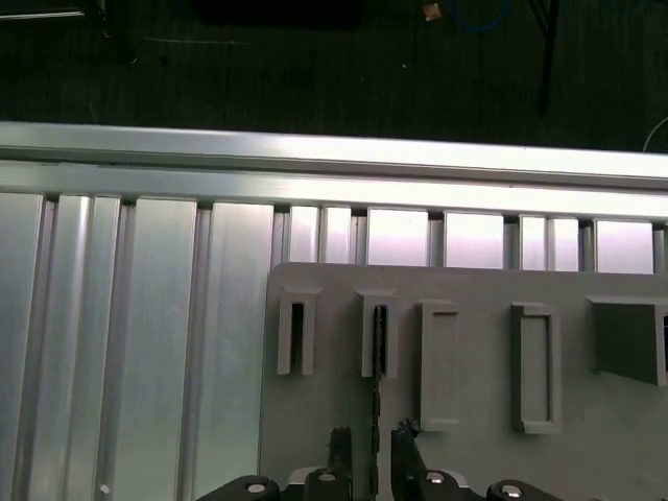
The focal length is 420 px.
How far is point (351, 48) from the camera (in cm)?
101.2
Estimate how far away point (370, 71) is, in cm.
100.9
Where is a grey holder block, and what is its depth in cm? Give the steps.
Position in the image: (629, 324)
Edges: (627, 376), (628, 297)
Size in the image = sqrt((628 - 627)^2 + (376 - 297)^2) = 79 px
True size ≈ 3.5 cm
Depth = focal length * true size / size in the image = 420 * 3.5 / 79 = 18.6 cm
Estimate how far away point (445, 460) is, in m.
0.20
